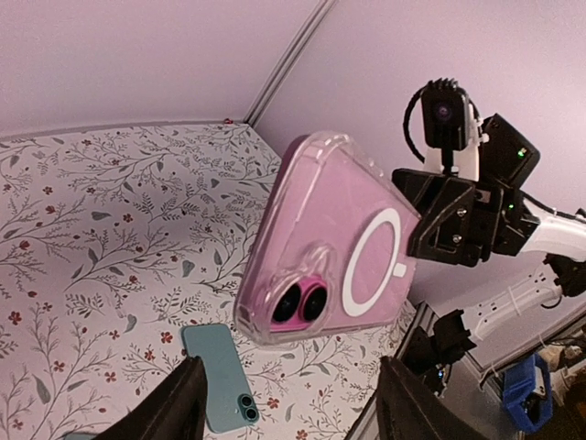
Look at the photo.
Asked which side of the cased pink phone at (330, 269) the teal phone at (231, 410) is on, which answer would be the truth, left or right?
=> Left
Starting at the cased pink phone at (330, 269) in the picture, which horizontal direction leads away from the teal phone at (231, 410), left or right?
=> Right
Would a depth camera at this viewpoint give the teal phone at (231, 410) a lesser depth reading than the cased pink phone at (330, 269)?
=> No
Would the cased pink phone at (330, 269) need a longer hook than the teal phone at (231, 410) to pull it in to the camera?
=> No
